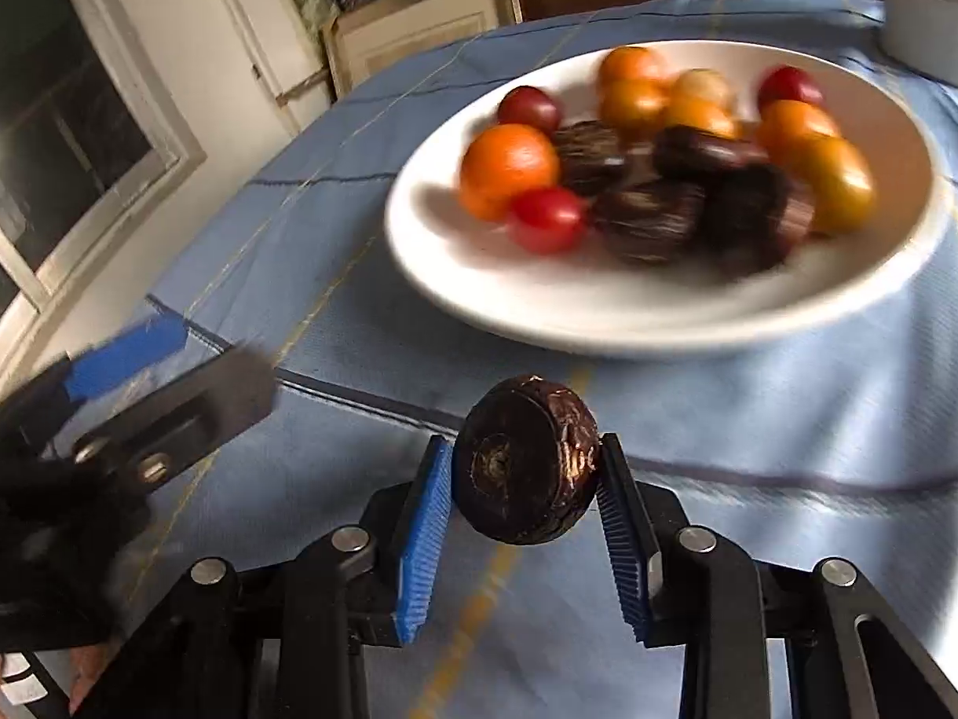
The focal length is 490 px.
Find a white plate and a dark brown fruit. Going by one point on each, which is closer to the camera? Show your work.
White plate: pixel (581, 299), depth ≈ 17.6 cm
Dark brown fruit: pixel (528, 445), depth ≈ 11.0 cm
Comparison: 11.0 < 17.6
Closer: dark brown fruit
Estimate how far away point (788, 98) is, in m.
0.19
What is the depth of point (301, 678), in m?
0.05
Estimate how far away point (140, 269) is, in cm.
91.7
